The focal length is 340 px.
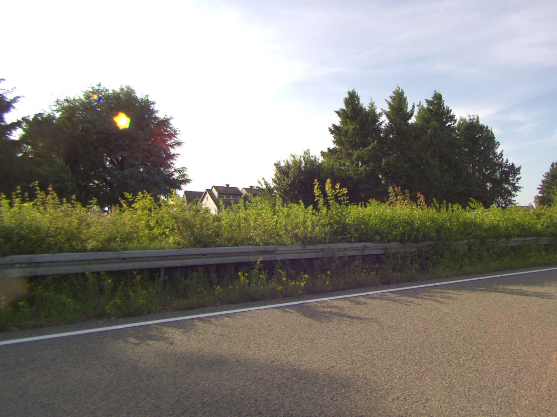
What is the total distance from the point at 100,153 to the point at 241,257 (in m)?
23.0

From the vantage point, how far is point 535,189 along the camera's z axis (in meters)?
64.2

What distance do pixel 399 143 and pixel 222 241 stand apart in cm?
3666

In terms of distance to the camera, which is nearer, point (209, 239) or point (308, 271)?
point (209, 239)

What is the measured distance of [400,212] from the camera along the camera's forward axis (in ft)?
30.1

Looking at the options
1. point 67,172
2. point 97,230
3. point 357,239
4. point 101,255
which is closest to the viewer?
point 101,255

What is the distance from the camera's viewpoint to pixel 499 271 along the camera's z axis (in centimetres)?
857

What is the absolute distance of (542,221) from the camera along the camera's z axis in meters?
11.8

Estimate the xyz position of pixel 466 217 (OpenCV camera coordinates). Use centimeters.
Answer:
(568, 26, 1014)

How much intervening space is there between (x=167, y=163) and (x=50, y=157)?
7.41 meters

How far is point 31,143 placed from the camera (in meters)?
22.7

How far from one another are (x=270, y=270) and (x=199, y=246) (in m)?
1.93

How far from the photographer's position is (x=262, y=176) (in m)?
35.2

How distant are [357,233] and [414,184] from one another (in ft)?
95.9

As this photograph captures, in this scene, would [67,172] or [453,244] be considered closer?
[453,244]

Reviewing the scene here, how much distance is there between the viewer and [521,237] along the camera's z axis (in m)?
11.6

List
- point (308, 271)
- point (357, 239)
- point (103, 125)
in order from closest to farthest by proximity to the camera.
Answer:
1. point (308, 271)
2. point (357, 239)
3. point (103, 125)

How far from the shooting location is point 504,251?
10772 mm

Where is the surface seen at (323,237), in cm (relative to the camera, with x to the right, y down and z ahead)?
(99, 62, 742)

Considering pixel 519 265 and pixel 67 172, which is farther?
pixel 67 172

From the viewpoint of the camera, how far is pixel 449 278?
7.65 meters

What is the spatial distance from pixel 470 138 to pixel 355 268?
4555cm

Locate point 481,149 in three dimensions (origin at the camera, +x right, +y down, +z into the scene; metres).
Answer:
(26.24, -7.30, 43.29)
